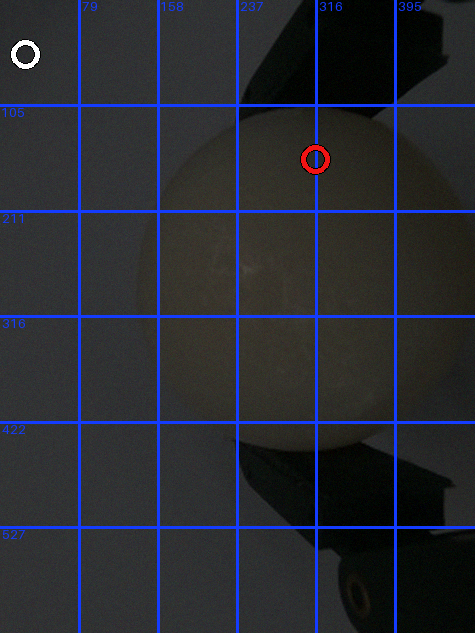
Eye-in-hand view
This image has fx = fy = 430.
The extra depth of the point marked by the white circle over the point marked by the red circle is 16 cm.
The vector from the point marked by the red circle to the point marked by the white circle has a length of 23 cm.
